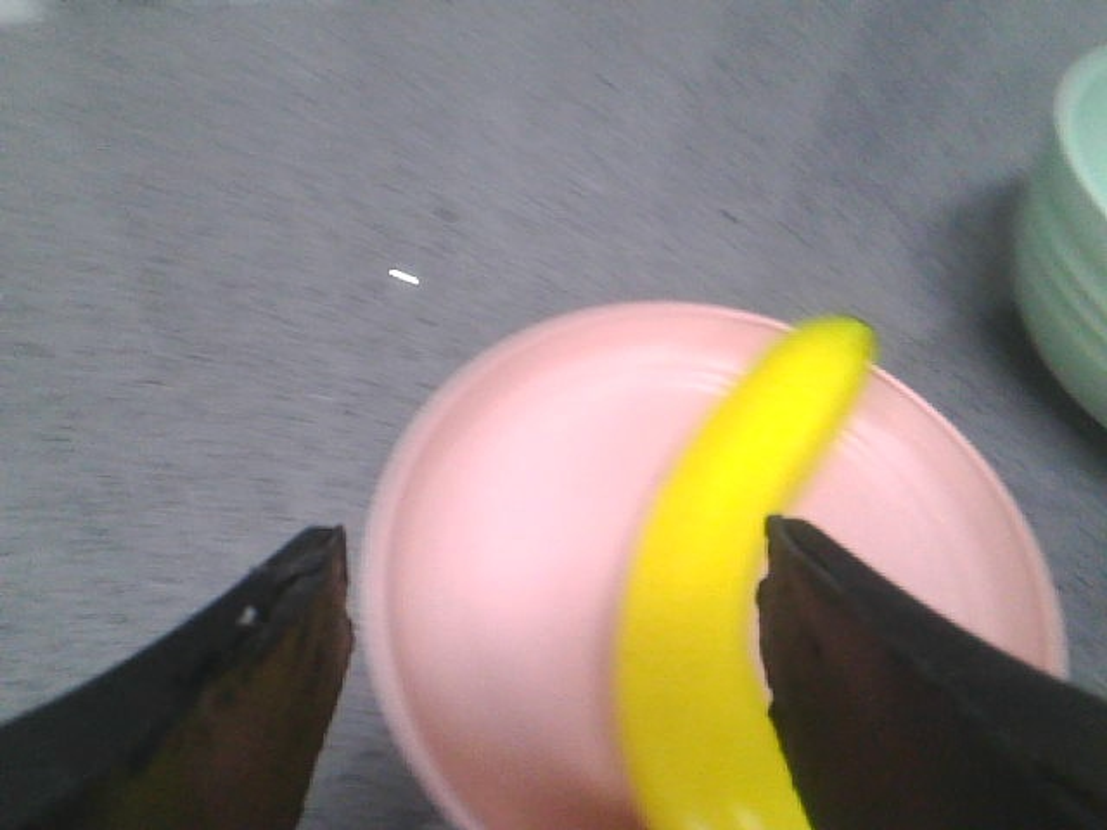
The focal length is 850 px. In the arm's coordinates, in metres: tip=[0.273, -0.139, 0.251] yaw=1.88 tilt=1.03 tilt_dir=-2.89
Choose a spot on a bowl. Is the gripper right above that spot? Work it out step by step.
Bowl: pixel (516, 488)
Spot straight below the gripper: (479, 810)
Gap right in the picture ≈ 0.006 m
Gap up in the picture ≈ 0.096 m
Picture right, in the arm's axes = (cos(yaw), sin(yaw)) = (cos(1.88), sin(1.88)) = (-0.304, 0.953)
Picture up, in the arm's axes = (-sin(yaw), cos(yaw)) = (-0.953, -0.304)
Move = gap right * picture right + gap up * picture up = 0.006 * (-0.304, 0.953) + 0.096 * (-0.953, -0.304) = (-0.093, -0.023) m
Target = tip + move = (0.273, -0.139) + (-0.093, -0.023) = (0.180, -0.162) m
Length of the move = sqrt((-0.093)^2 + (-0.023)^2) = 0.096 m
Lined up (within 0.02 m)? 0.096 >= 0.02, so no
